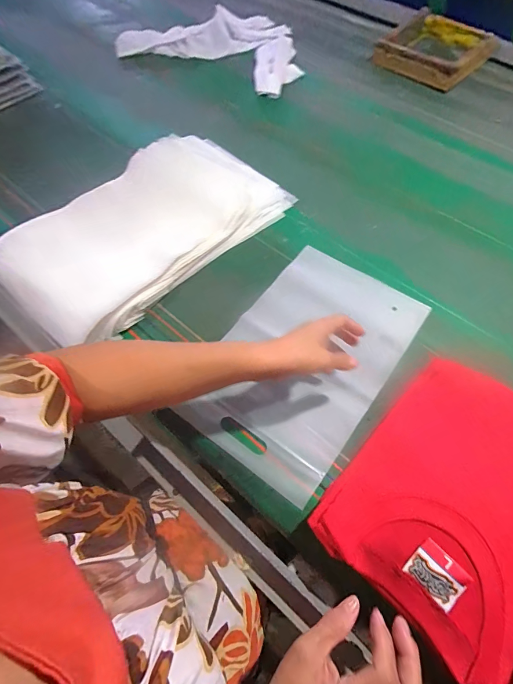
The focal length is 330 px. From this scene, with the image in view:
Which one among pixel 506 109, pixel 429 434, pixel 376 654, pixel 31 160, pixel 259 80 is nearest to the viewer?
pixel 376 654

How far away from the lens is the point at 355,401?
44.5 cm

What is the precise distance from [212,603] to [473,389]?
1.303 feet

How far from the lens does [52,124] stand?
0.985 meters

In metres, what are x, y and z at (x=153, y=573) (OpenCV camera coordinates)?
(-0.085, 0.206, 0.287)

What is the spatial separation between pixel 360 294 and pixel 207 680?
508 millimetres

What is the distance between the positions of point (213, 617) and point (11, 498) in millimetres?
233

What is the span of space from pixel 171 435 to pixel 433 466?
346 millimetres

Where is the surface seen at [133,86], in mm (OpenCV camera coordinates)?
(-310, -675, 1007)

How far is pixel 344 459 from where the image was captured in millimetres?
411

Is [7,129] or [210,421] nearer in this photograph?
[210,421]

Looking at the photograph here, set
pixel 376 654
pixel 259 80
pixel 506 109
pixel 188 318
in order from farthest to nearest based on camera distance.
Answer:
pixel 259 80 > pixel 506 109 > pixel 188 318 > pixel 376 654

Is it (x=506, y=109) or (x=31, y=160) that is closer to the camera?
(x=506, y=109)

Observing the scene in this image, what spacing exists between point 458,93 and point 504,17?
3.114ft

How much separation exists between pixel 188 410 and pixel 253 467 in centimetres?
12.0

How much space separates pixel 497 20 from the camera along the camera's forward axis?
129.9 cm

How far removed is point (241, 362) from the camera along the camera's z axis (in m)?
0.357

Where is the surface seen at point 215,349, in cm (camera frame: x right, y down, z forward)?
(-3.7, 1.3, 35.4)

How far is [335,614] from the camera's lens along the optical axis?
0.256 meters

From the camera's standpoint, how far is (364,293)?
0.544m

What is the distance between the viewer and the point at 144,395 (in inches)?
14.07

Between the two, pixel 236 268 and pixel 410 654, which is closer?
pixel 410 654

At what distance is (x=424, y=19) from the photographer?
94.4 cm
